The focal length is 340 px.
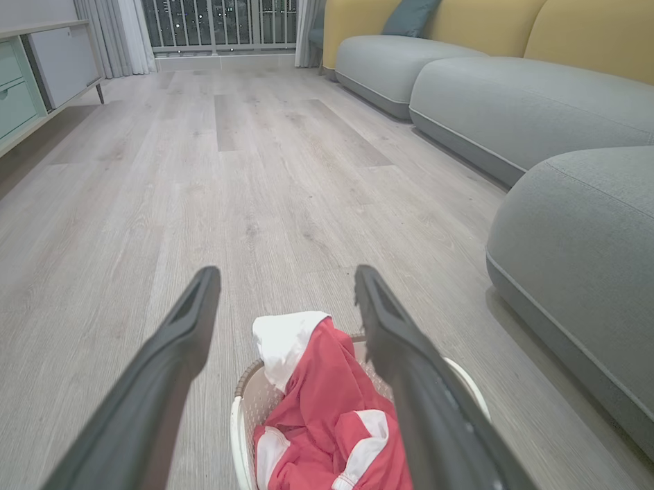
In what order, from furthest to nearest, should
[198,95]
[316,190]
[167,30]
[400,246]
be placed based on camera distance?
[167,30] > [198,95] > [316,190] > [400,246]

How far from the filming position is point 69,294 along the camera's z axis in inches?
30.57

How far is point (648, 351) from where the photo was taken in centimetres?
48.4

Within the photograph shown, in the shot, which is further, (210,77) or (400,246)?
(210,77)

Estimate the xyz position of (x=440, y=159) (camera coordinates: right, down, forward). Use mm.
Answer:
(506, -391, 1564)

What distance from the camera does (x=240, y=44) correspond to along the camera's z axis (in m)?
3.756

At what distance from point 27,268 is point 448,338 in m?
1.085

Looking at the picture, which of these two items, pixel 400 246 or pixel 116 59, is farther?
pixel 116 59

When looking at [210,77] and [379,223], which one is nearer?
[379,223]

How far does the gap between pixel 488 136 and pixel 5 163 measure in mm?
2107

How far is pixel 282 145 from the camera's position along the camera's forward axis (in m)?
1.664

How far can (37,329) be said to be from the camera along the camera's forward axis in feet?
2.258

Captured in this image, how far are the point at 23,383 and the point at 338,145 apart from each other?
58.23 inches

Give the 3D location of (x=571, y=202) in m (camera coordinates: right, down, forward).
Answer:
(0.403, -0.070, 0.582)

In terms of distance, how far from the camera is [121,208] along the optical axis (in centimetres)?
111.6

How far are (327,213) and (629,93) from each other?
0.988 meters

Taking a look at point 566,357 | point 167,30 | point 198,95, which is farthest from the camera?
point 167,30

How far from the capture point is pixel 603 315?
0.541 m

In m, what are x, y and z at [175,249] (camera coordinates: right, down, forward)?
(-0.440, 0.012, 0.942)

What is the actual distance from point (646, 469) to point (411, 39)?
2504 millimetres

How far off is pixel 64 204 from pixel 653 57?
7.392ft

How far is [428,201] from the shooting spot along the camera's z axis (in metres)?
1.230

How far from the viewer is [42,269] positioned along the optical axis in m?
0.840
